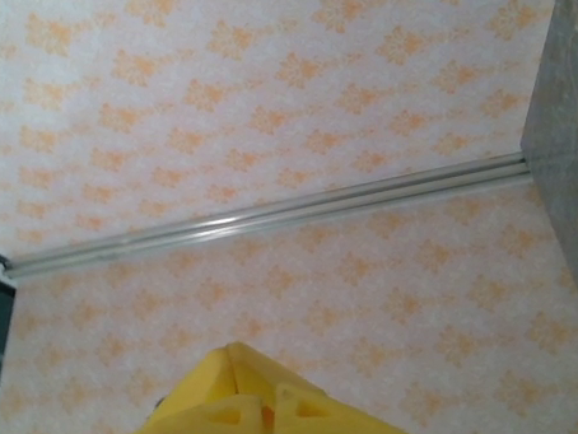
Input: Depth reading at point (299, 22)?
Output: 54.8 cm
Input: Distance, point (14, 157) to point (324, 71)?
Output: 45.3 cm
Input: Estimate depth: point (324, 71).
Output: 61.5 cm
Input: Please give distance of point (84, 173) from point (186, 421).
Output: 73.9 cm
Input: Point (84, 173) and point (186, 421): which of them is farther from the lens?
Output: Point (84, 173)
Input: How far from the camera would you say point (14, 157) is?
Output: 69.7 cm
